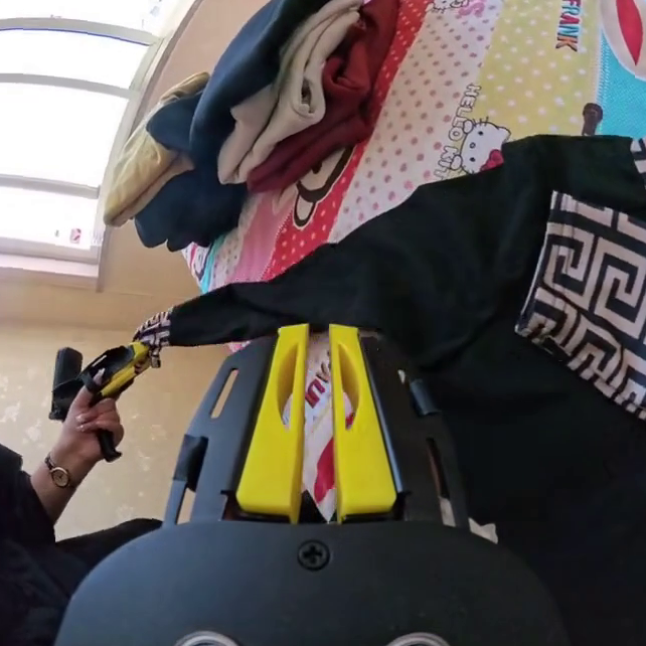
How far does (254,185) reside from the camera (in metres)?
0.404

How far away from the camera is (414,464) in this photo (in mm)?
66

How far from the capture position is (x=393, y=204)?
0.271 meters

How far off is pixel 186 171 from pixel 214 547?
55.5cm

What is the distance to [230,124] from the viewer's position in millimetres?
308

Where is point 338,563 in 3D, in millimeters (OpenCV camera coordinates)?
(4, 44, 41)

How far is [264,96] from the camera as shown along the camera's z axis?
0.871 ft

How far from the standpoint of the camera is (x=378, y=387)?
8.8 centimetres

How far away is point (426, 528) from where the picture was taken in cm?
4.6

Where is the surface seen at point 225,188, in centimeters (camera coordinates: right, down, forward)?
(-18.2, -25.9, 48.9)

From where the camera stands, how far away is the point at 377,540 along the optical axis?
4.5 cm

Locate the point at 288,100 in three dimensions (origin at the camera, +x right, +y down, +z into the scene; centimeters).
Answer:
(-3.6, -25.2, 26.2)

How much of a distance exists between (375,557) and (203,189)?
57.6cm

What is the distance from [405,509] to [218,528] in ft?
0.137

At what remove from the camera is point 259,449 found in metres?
0.069

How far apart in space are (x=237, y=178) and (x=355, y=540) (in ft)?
1.517

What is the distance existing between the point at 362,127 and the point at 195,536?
39.1cm
